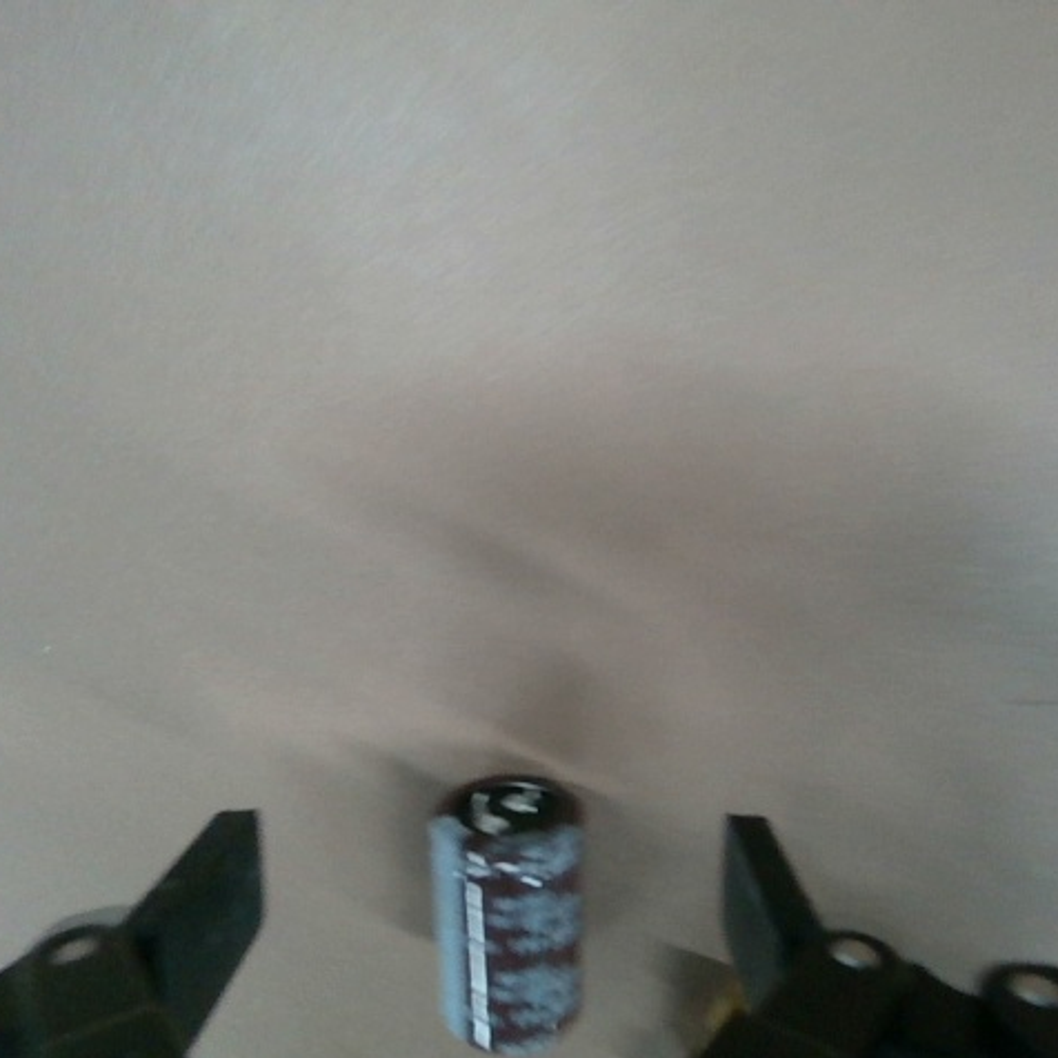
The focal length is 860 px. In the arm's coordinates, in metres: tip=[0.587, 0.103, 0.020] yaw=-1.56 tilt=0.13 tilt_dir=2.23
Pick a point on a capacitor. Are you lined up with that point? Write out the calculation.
Capacitor: at (505, 834)
Going straight down, the gripper lands at: (491, 866)
Gap right in the image ≈ 0.002 m
Gap up in the image ≈ 0.005 m
Image right, in the arm's axes = (cos(yaw), sin(yaw)) = (cos(-1.56), sin(-1.56)) = (0.011, -1.000)
Image up, in the arm's axes = (-sin(yaw), cos(yaw)) = (1.000, 0.011)
Move = gap right × image right + gap up × image up = 0.002 × (0.011, -1.000) + 0.005 × (1.000, 0.011) = (0.005, -0.002) m
Goal = tip + move = (0.587, 0.103) + (0.005, -0.002) = (0.592, 0.101) m
Length of the move = √(0.005² + (-0.002)²) = 0.005 m
Lined up (within 0.02 m)? 0.005 < 0.02, so yes
